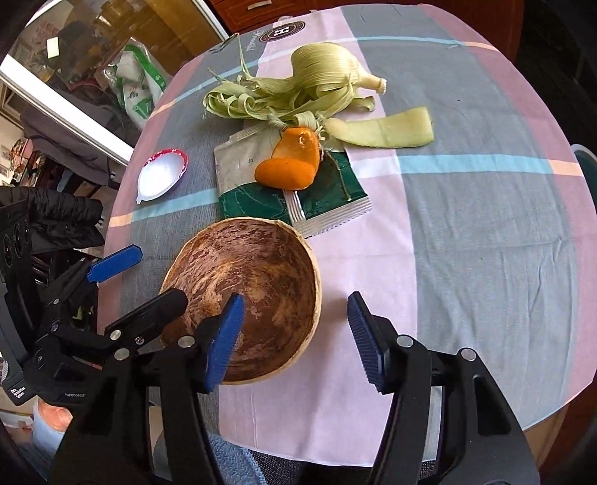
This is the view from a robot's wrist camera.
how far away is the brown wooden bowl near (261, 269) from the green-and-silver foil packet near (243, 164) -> Around 0.089 m
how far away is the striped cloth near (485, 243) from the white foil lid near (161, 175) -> Around 0.289 m
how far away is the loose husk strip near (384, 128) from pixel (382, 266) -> Around 0.100 m
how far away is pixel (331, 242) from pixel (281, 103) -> Around 0.128 m
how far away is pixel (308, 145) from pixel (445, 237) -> Around 0.103 m
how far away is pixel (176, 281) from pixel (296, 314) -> Around 0.083 m
